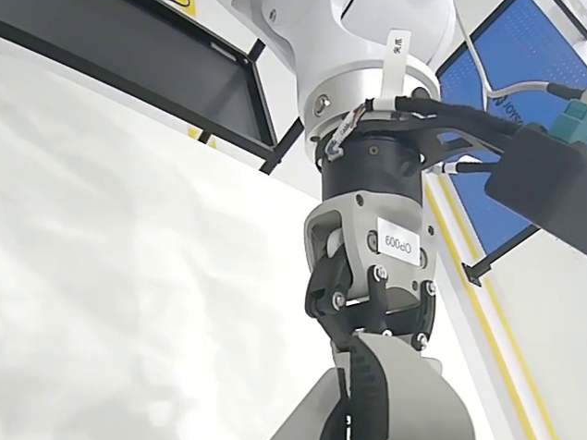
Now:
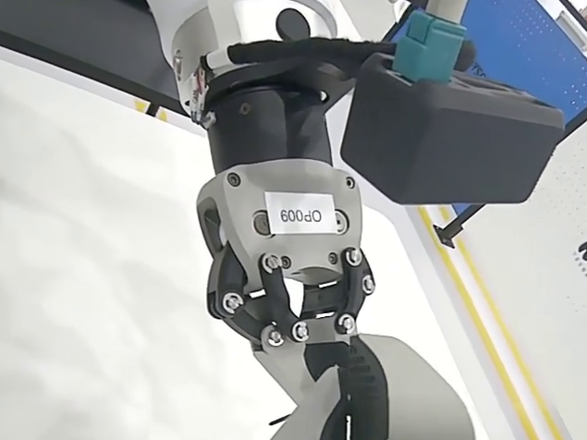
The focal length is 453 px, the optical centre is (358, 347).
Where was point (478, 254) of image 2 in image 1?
[504, 294]
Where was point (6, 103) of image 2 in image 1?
[85, 126]
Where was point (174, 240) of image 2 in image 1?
[225, 264]
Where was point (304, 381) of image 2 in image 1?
hidden
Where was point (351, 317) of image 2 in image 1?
moved
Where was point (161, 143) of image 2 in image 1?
[220, 172]
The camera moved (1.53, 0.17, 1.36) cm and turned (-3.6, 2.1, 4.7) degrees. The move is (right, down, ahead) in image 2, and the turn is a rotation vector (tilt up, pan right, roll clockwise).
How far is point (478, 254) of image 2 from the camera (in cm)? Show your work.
In image 1: (504, 294)
Lens distortion: small
With the camera's turn undone = (504, 294) rotated by (3.6, -2.1, -4.7) degrees = (481, 255)
Parallax in x = 481 − 478 = 3 px, too small to triangulate
Depth ≈ 166.7 cm
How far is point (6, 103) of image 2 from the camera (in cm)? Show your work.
In image 1: (85, 126)
Lens distortion: too large to triangulate
Depth ≈ 34.4 cm
